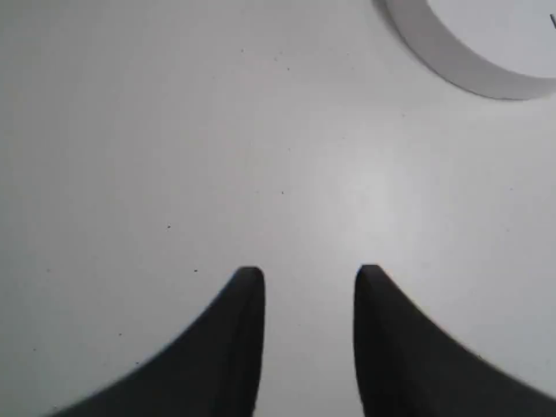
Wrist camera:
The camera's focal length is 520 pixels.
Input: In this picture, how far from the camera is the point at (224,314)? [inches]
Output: 3.7 inches
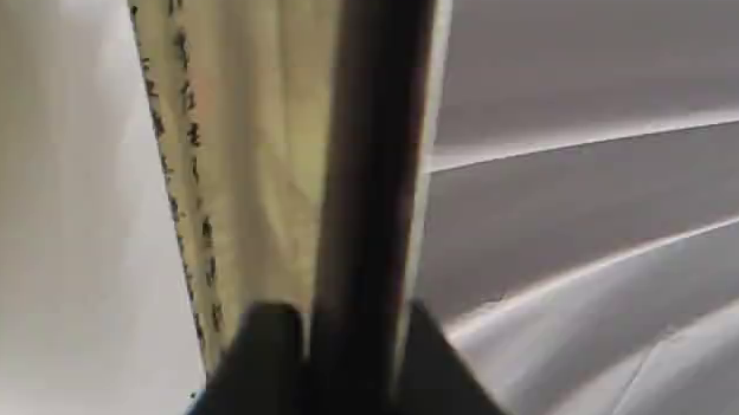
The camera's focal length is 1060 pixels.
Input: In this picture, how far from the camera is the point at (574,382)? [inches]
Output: 71.2 inches
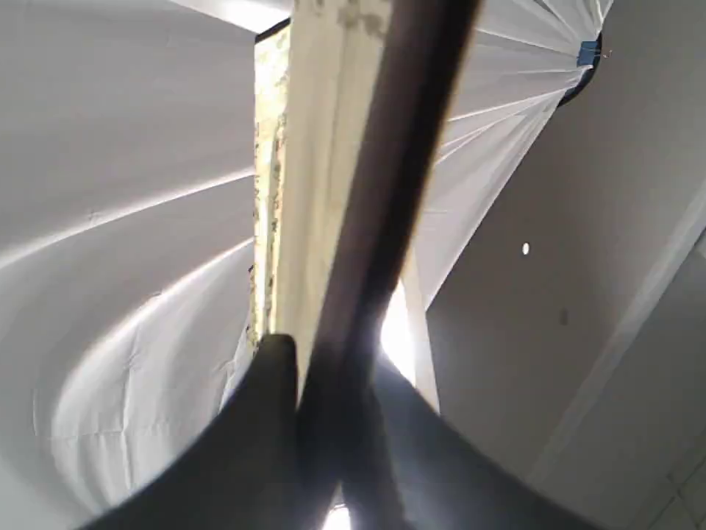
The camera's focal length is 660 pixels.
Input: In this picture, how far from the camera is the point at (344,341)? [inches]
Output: 3.7 inches
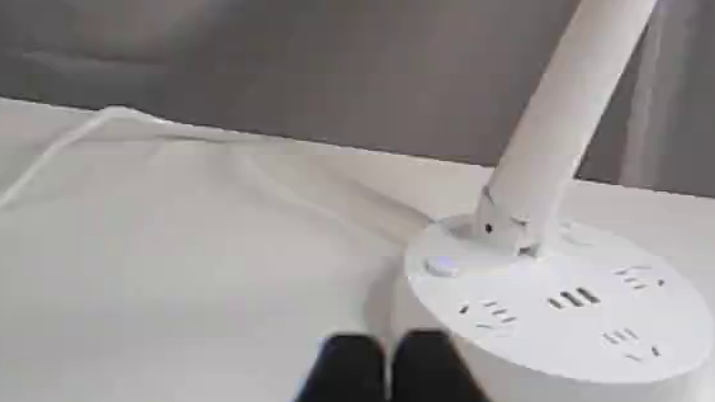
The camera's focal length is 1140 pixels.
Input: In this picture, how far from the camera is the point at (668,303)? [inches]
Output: 20.7 inches
